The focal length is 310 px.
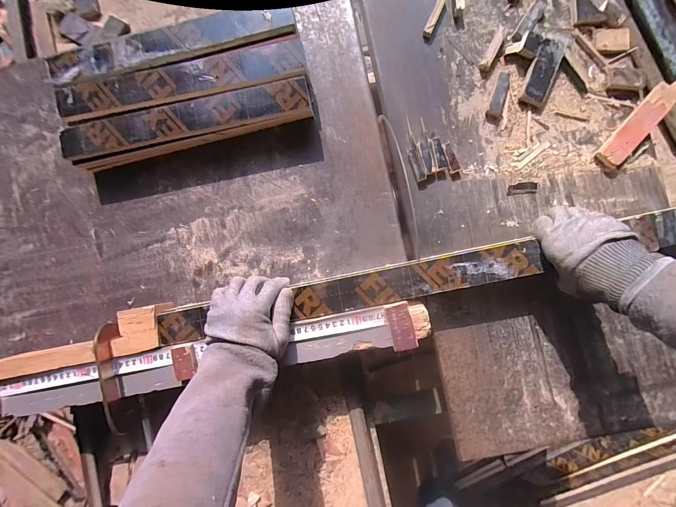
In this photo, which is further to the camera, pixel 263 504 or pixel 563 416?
pixel 263 504

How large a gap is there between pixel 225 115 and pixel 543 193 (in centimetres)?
48.6

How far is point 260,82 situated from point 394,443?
1.21m

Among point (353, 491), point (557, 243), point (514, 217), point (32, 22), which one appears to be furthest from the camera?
point (32, 22)

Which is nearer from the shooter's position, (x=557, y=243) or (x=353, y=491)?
(x=557, y=243)

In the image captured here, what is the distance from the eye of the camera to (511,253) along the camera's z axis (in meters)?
0.42

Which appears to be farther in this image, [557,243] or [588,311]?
[588,311]

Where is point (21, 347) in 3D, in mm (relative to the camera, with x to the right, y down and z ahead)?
(-513, 153, 507)

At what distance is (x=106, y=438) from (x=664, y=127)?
6.299 ft

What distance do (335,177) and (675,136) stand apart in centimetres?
144.6

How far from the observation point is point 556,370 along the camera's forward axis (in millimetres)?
466

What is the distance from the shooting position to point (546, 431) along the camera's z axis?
0.46m

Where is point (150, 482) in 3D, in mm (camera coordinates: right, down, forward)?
(-158, 193, 264)

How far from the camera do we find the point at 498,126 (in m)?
0.48

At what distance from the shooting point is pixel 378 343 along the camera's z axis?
0.42 meters

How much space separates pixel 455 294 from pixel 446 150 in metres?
0.22

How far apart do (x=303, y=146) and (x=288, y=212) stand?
10.6 cm

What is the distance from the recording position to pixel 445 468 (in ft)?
3.65

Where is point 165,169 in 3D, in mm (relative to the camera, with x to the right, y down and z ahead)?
(-283, -139, 513)

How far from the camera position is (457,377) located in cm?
47.3

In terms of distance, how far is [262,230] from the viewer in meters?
0.49

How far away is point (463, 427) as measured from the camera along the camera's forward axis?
470 millimetres

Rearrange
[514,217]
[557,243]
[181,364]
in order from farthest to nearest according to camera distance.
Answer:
[514,217]
[181,364]
[557,243]
